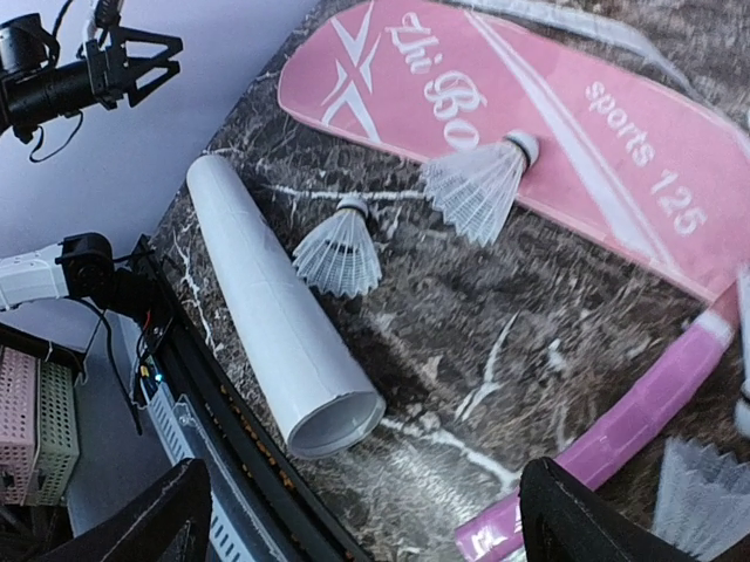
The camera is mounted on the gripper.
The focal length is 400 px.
Prompt: In a horizontally flipped copy of this photo, is the pink handle to the right or left of the white tube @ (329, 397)?
a. right b. left
Response: b

Prompt: Which has less clearance from the photo's bottom edge, the pink handle or the white tube?
a. the pink handle b. the white tube
Response: a

Prompt: If the arm must stay on the far side of the white tube from the pink handle, which side of the white tube should it be on, right or left?
a. left b. right
Response: a

